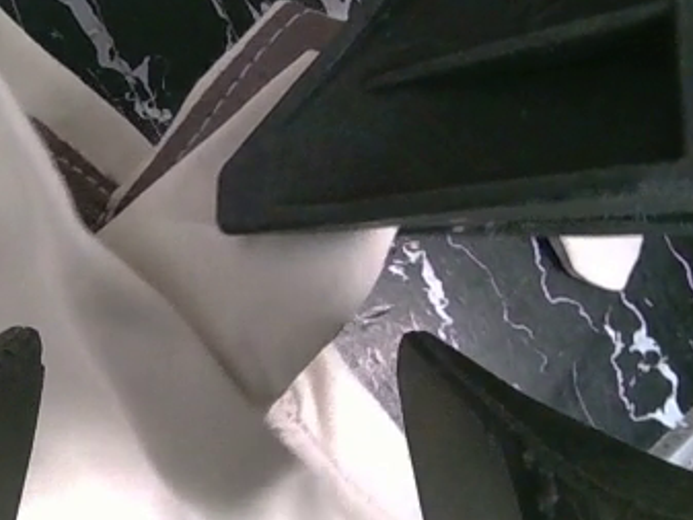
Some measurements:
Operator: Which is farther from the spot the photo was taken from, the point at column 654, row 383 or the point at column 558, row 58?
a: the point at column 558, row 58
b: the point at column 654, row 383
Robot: b
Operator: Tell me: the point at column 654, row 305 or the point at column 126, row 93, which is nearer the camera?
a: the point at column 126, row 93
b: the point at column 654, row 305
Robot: a
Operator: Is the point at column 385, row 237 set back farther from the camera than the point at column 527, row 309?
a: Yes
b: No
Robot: b
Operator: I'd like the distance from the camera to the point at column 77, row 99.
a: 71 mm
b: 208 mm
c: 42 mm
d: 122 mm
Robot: b
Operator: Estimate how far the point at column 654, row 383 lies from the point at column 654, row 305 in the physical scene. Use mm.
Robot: 28 mm
